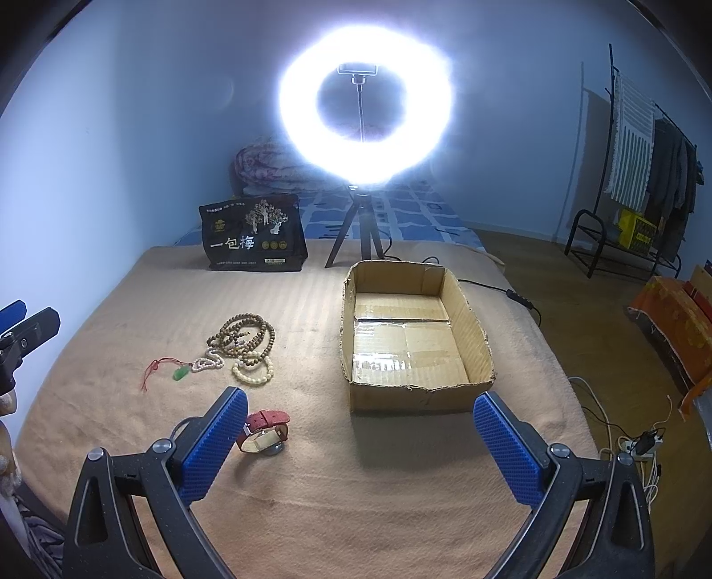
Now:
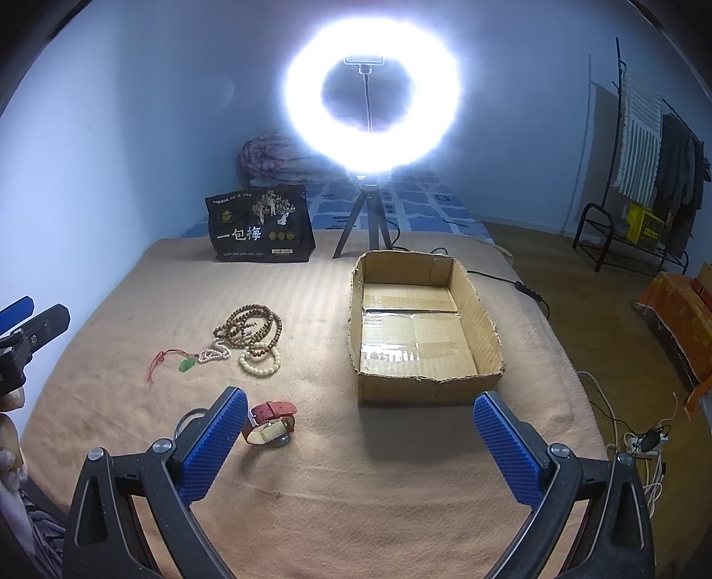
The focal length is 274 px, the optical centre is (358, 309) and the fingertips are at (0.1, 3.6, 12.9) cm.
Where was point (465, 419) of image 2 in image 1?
[457, 427]
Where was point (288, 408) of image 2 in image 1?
[281, 416]
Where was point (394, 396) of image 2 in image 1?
[385, 405]
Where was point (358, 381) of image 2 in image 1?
[350, 391]
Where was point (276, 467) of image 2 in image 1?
[270, 475]
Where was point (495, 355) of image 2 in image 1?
[486, 363]
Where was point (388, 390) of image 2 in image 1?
[379, 399]
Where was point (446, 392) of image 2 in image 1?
[437, 401]
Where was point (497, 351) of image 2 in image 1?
[487, 359]
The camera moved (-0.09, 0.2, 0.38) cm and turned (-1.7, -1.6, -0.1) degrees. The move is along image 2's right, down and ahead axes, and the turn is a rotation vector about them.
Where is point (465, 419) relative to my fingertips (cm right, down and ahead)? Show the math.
Same point in image 1: (457, 427)
Lens distortion: too large to triangulate
Estimated depth ≈ 28.5 cm
Right of the camera ≈ 12.5 cm
Down from the camera ≈ 12.9 cm
From the fingertips = (right, down, depth) - fingertips = (12.5, 12.9, 28.5) - (0.1, 3.6, 12.9) = (12.4, 9.3, 15.6) cm
Between the fingers? no
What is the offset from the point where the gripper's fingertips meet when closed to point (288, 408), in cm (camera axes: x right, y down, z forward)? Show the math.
Same point in image 1: (281, 416)
Lens distortion: small
Without the rotation = (281, 416) rotated by (1.7, 1.6, 0.1) degrees = (290, 406)
Disparity in x = 290 - 288 = 2 px, too small to triangulate
Estimated depth ≈ 25.9 cm
Right of the camera ≈ -7.0 cm
Down from the camera ≈ 10.0 cm
From the fingertips = (right, down, depth) - fingertips = (-7.0, 10.0, 25.9) - (0.1, 3.6, 12.9) = (-7.1, 6.4, 13.0) cm
Between the fingers? no
